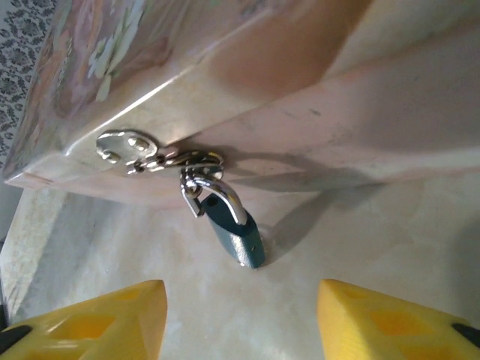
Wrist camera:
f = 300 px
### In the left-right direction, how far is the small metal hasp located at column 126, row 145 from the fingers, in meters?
left 0.03 m

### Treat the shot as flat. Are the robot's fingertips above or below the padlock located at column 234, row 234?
below

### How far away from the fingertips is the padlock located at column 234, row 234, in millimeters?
about 19 mm

